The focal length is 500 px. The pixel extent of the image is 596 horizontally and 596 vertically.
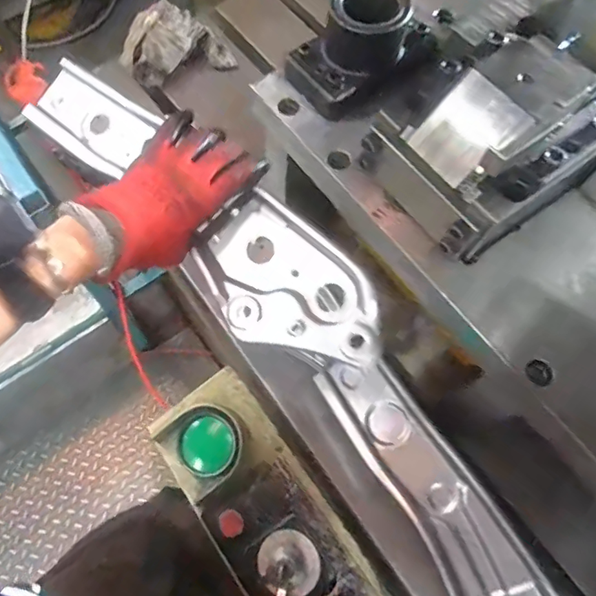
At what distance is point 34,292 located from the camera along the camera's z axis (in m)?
0.348

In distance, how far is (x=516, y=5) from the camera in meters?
0.471

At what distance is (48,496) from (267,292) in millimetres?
1125

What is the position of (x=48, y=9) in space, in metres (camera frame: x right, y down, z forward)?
(-1.233, -1.426, 2.328)

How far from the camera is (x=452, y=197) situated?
0.395 metres

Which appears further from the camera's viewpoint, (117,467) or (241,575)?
(117,467)

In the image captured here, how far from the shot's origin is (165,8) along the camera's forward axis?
2.527 feet

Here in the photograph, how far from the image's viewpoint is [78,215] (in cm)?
37.1

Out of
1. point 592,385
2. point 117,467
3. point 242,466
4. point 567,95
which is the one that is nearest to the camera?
point 567,95

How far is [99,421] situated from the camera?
1.331 metres

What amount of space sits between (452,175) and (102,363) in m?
1.255

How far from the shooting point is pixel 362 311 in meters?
0.422

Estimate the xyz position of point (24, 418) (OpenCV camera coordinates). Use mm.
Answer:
(-752, 329, 1311)

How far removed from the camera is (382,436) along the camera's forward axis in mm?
529

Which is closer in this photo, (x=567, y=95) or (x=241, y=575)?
(x=567, y=95)

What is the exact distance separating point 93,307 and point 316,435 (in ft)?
2.243

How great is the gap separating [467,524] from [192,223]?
0.383 metres

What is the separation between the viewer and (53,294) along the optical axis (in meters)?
0.360

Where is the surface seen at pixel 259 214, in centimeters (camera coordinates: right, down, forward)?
(-3.6, -7.7, 45.3)

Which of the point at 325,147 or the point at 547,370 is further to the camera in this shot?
the point at 325,147

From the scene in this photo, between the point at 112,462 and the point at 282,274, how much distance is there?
42.48 inches

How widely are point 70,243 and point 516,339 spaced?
37.8cm

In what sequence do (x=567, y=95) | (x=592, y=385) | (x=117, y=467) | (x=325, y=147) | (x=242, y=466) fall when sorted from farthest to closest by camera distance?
(x=117, y=467), (x=242, y=466), (x=325, y=147), (x=592, y=385), (x=567, y=95)
